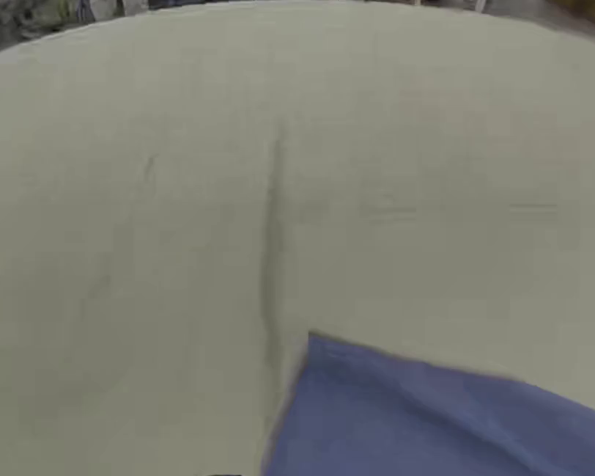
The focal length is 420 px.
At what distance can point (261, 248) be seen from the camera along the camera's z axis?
30.4 centimetres

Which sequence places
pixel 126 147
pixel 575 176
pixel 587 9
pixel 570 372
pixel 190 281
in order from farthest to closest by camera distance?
1. pixel 587 9
2. pixel 126 147
3. pixel 575 176
4. pixel 190 281
5. pixel 570 372

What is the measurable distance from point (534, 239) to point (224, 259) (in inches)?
9.51

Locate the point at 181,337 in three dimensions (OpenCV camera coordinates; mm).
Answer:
(-74, 60, 253)

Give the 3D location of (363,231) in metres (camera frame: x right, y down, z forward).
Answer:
(0.049, -0.005, 0.311)

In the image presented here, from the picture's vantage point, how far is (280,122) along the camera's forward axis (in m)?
0.439

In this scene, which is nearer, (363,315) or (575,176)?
(363,315)

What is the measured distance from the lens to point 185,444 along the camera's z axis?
204mm

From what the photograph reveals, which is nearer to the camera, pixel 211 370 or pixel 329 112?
pixel 211 370

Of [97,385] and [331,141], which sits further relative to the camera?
[331,141]

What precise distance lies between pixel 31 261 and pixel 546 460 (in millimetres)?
400

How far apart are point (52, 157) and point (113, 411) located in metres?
0.336

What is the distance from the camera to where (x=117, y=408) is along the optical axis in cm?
22.1

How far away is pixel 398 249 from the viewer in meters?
0.295

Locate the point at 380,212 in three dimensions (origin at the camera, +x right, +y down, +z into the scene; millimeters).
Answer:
(65, -21, 326)

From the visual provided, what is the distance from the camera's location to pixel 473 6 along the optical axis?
309.9cm

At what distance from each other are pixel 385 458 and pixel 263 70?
50.9 cm

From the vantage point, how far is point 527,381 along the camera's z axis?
0.689 feet

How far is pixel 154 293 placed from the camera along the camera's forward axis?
281 mm

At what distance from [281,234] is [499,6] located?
14.548 feet

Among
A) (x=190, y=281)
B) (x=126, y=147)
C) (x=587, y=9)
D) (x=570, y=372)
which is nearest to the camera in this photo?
(x=570, y=372)

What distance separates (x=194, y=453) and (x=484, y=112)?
466mm

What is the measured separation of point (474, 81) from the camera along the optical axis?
1.736 ft
